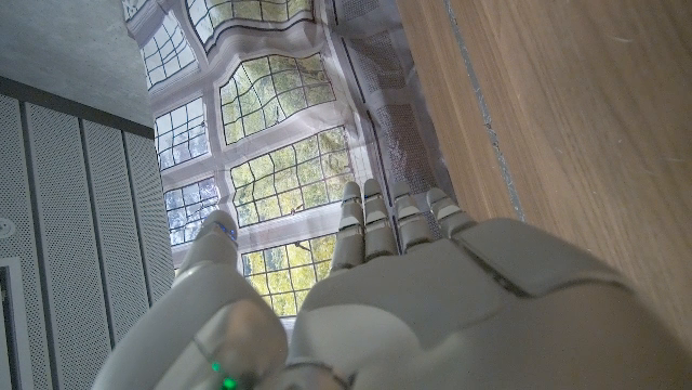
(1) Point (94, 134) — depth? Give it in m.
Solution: 1.273
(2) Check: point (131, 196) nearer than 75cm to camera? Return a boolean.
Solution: False
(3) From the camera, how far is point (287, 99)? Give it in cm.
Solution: 59.7
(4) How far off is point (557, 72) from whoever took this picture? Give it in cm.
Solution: 18.9
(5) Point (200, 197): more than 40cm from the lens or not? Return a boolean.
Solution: True
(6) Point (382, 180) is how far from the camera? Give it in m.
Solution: 0.557
